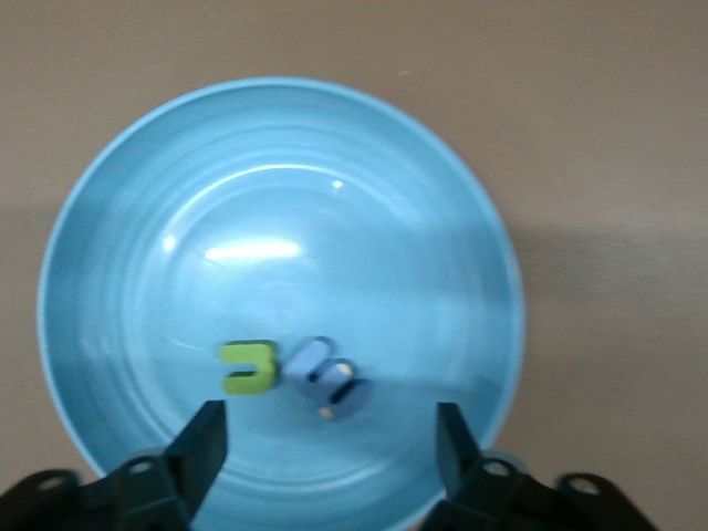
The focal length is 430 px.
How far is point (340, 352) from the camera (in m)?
0.19
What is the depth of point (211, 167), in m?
0.18
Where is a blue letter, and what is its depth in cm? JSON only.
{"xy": [329, 379], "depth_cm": 19.0}
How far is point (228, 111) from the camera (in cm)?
17.4
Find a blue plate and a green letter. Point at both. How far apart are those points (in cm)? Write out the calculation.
Blue plate: pixel (278, 199), depth ≈ 18.9 cm
Green letter: pixel (249, 368), depth ≈ 19.5 cm
Offset in the image plane ≈ 7.7 cm
Depth offset = 19.5 − 18.9 = 0.6 cm
Total distance = √(offset in the image plane² + depth offset²) = √(7.7² + 0.6²) = 7.7 cm
